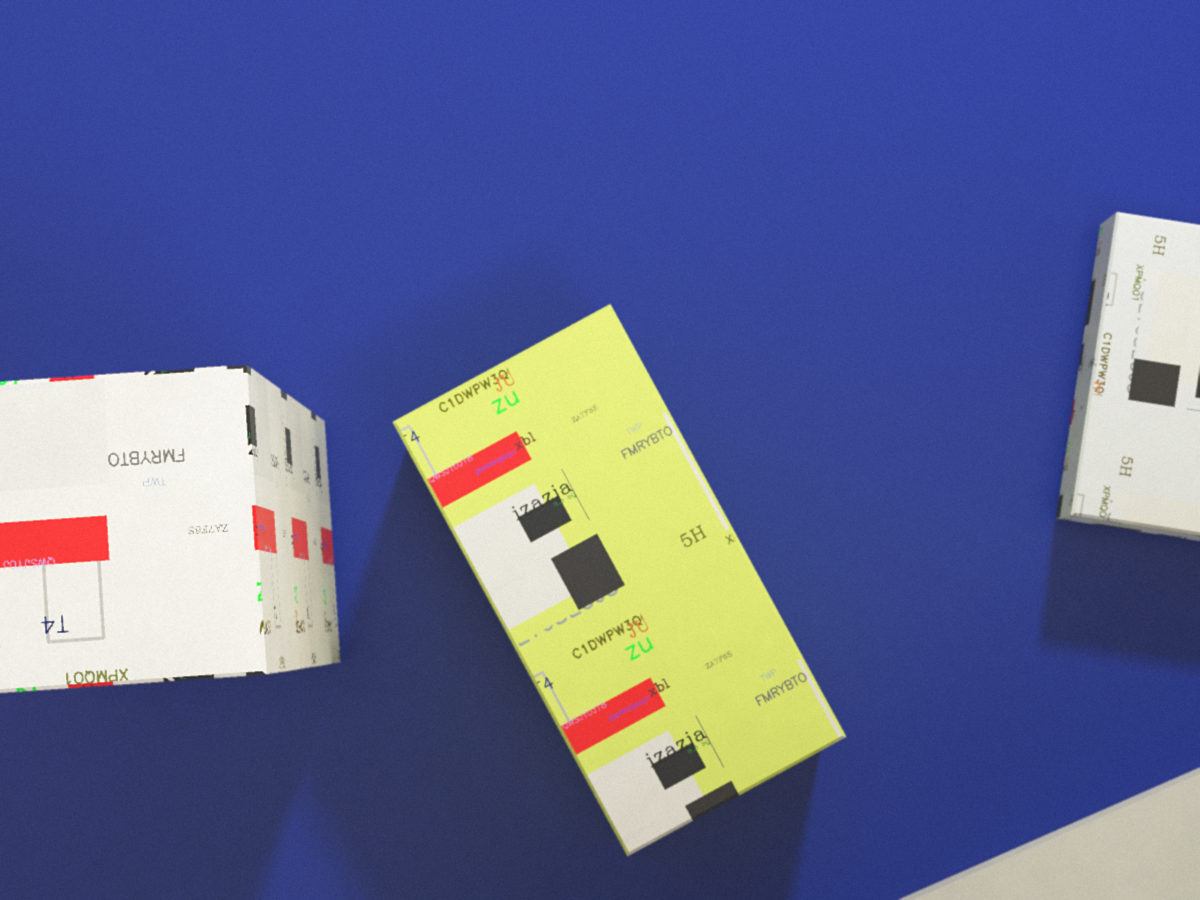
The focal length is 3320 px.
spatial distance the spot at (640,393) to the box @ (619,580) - 4.7 centimeters
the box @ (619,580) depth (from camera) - 83.2 centimeters
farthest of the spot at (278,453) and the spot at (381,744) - the spot at (381,744)
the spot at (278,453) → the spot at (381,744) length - 16.0 centimeters
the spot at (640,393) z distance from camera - 83.5 centimeters
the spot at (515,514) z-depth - 83.3 centimeters
